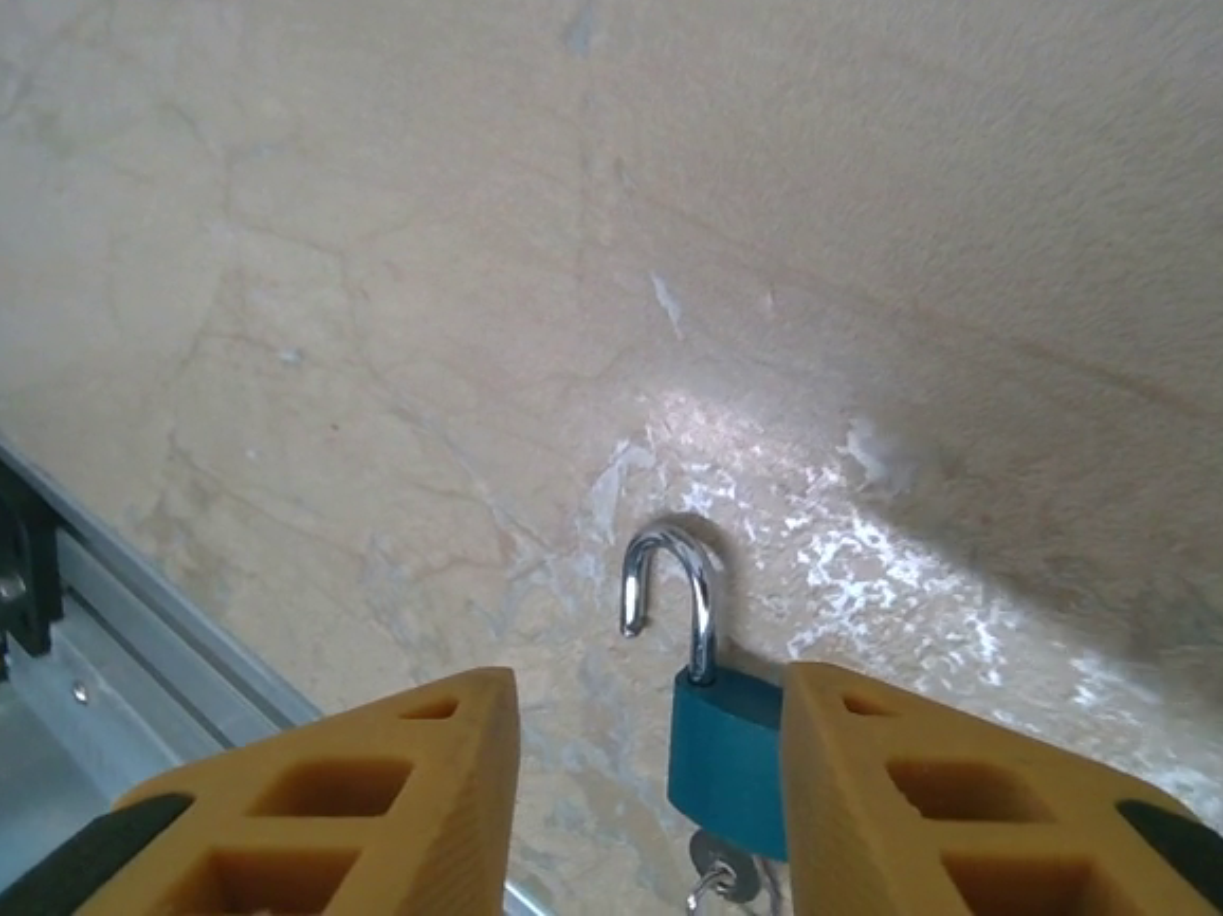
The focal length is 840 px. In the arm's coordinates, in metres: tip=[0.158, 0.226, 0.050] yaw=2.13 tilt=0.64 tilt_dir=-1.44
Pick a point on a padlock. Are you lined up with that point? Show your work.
Padlock: pixel (731, 758)
Going straight down, the gripper lands at: (811, 574)
Offset right in the picture ~ -0.008 m
Offset up in the picture ~ -0.029 m
Picture right, in the arm's axes = (cos(yaw), sin(yaw)) = (cos(2.13), sin(2.13)) = (-0.531, 0.848)
Picture up, in the arm's axes = (-sin(yaw), cos(yaw)) = (-0.848, -0.531)
Move = offset right * picture right + offset up * picture up = -0.008 * (-0.531, 0.848) + (-0.029) * (-0.848, -0.531) = (0.029, 0.009) m
New position = tip + move = (0.158, 0.226) + (0.029, 0.009) = (0.187, 0.235) m
Length of the move = sqrt(0.029**2 + 0.009**2) = 0.030 m
Lined up (within 0.02 m)? 0.030 >= 0.02, so no
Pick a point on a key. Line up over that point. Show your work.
Key: pixel (714, 881)
Going straight down, the gripper lands at: (811, 574)
Offset right in the picture ~ -0.014 m
Offset up in the picture ~ -0.060 m
Picture right, in the arm's axes = (cos(yaw), sin(yaw)) = (cos(2.13), sin(2.13)) = (-0.531, 0.848)
Picture up, in the arm's axes = (-sin(yaw), cos(yaw)) = (-0.848, -0.531)
Move = offset right * picture right + offset up * picture up = -0.014 * (-0.531, 0.848) + (-0.060) * (-0.848, -0.531) = (0.058, 0.020) m
New position = tip + move = (0.158, 0.226) + (0.058, 0.020) = (0.216, 0.246) m
Length of the move = sqrt(0.058**2 + 0.020**2) = 0.061 m
Lined up to begin with (within 0.02 m)? 0.061 >= 0.02, so no
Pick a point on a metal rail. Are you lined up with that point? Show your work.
Metal rail: pixel (102, 631)
Going straight down, the gripper lands at: (811, 574)
Offset right in the picture ~ -0.286 m
Offset up in the picture ~ -0.096 m
Picture right, in the arm's axes = (cos(yaw), sin(yaw)) = (cos(2.13), sin(2.13)) = (-0.531, 0.848)
Picture up, in the arm's axes = (-sin(yaw), cos(yaw)) = (-0.848, -0.531)
Move = offset right * picture right + offset up * picture up = -0.286 * (-0.531, 0.848) + (-0.096) * (-0.848, -0.531) = (0.233, -0.192) m
New position = tip + move = (0.158, 0.226) + (0.233, -0.192) = (0.391, 0.034) m
Length of the move = sqrt(0.233**2 + (-0.192)**2) = 0.302 m
Lined up (within 0.02 m)? 0.302 >= 0.02, so no
